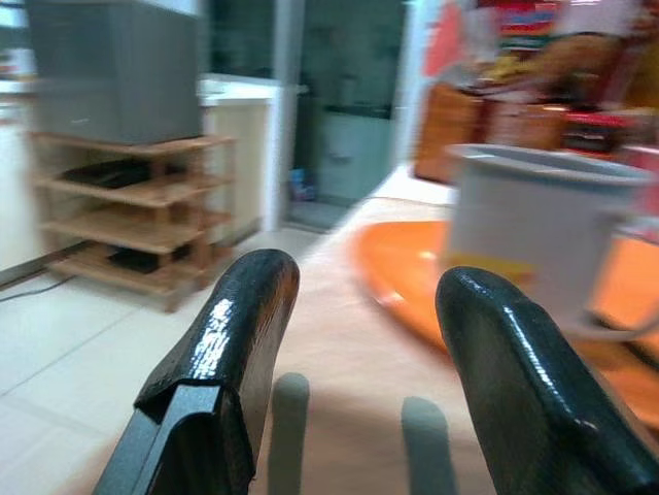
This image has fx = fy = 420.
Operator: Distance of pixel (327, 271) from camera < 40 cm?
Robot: yes
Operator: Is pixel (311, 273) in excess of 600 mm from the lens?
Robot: no
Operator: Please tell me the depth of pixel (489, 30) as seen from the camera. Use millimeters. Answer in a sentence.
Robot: In camera coordinates, pixel (489, 30) has a depth of 496 mm.
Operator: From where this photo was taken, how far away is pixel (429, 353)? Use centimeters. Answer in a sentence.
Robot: The range from the camera to pixel (429, 353) is 19.1 cm.
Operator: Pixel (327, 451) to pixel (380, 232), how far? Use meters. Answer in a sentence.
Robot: The actual distance between pixel (327, 451) and pixel (380, 232) is close to 0.163 m.
